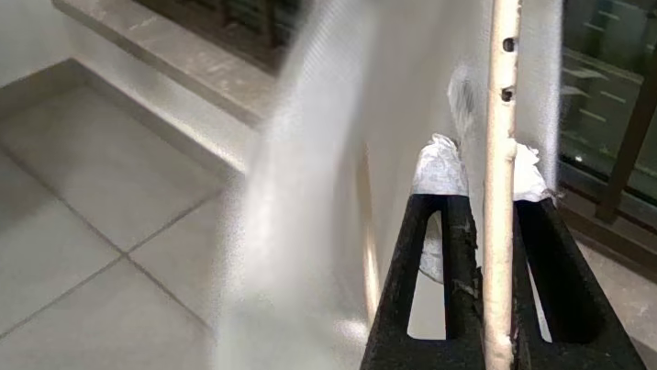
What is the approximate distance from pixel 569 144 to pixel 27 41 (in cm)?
126.5

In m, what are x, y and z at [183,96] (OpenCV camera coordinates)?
(-0.281, -0.175, 1.239)

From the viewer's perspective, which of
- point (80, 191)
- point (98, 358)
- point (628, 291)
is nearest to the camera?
point (628, 291)

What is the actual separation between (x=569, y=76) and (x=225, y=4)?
0.66 meters

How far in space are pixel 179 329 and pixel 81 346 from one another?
0.16m

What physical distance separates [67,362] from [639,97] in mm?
954

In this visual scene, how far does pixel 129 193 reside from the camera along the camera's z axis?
4.306 ft

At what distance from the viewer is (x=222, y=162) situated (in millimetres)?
1280

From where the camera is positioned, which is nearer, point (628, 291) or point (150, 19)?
point (628, 291)

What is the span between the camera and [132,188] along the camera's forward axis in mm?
1321

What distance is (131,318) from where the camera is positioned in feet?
3.58

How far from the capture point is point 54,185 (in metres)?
1.35

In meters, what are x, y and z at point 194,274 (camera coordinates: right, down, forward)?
(-0.241, 0.165, 1.144)

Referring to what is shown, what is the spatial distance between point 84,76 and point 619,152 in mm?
1339

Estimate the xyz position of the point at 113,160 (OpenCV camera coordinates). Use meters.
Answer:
(-0.465, -0.055, 1.394)

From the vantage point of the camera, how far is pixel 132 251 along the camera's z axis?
1199 millimetres

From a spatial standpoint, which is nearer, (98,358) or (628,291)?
(628,291)

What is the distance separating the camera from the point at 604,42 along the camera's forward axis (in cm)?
62.3

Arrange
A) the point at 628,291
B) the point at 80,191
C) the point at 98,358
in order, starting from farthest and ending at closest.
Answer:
the point at 80,191
the point at 98,358
the point at 628,291

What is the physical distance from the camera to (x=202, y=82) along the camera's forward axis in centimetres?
111.2

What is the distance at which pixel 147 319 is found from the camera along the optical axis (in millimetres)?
1085

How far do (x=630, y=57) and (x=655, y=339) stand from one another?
33.3 centimetres

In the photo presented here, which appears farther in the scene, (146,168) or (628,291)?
(146,168)
